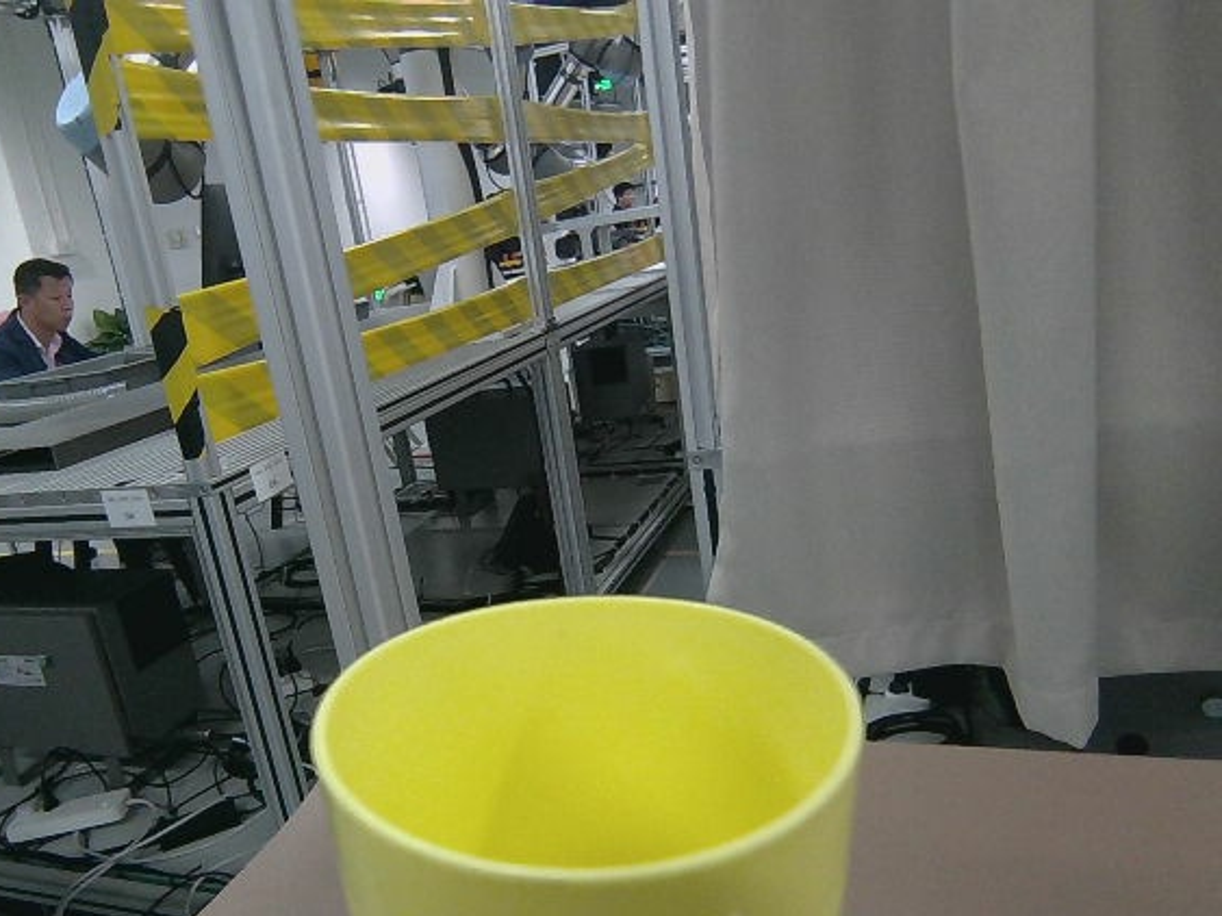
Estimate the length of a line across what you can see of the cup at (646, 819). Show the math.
Physical span ~ 6.0 cm
Endpoints: (333, 819), (849, 819)
Apparent span = 849 - 333 = 516 px
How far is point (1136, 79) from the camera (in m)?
0.807
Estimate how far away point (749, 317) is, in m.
0.945
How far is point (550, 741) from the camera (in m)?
0.166
